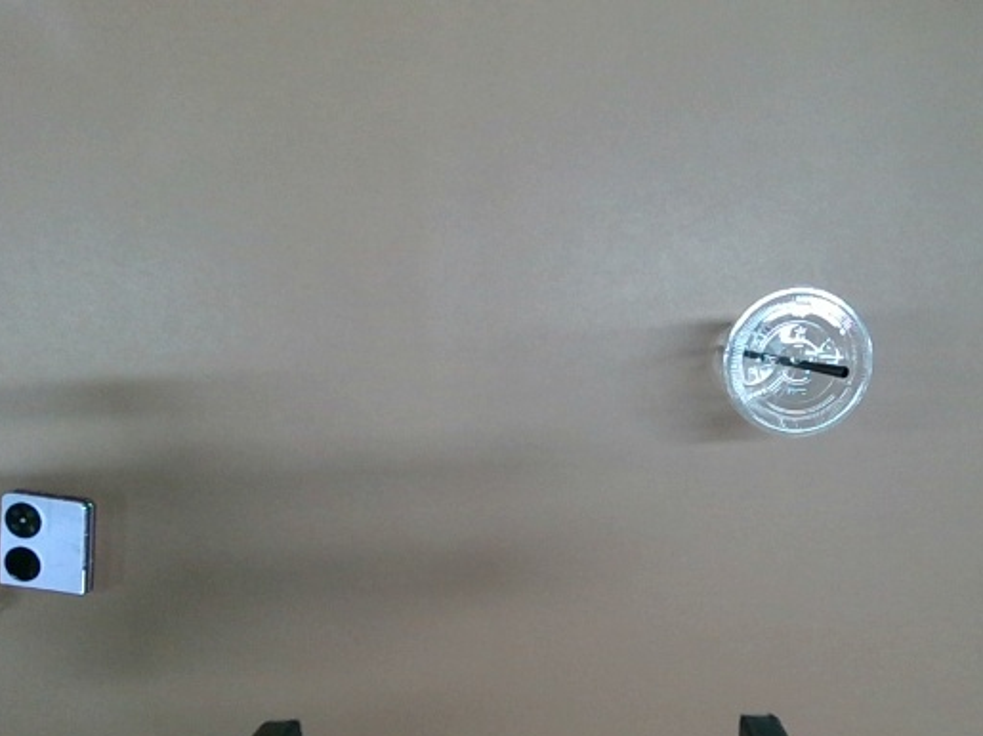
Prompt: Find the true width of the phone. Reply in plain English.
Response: Looks like 3.2 in.

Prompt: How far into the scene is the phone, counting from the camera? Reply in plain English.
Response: I'd say 25.4 in.

